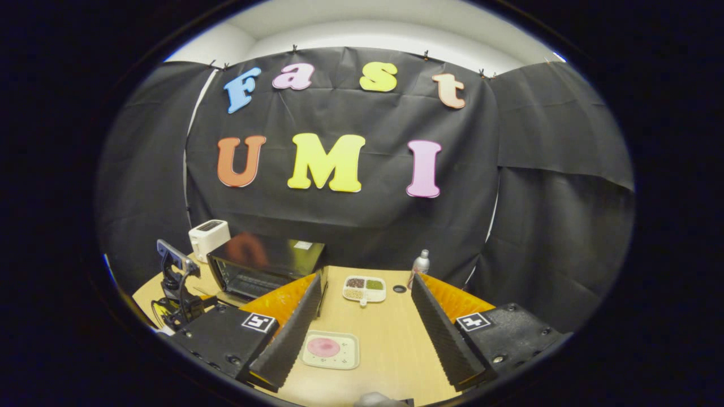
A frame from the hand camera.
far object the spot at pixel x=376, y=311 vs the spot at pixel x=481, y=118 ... spot at pixel x=481, y=118
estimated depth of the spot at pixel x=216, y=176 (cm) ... 68
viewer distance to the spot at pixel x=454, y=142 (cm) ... 71
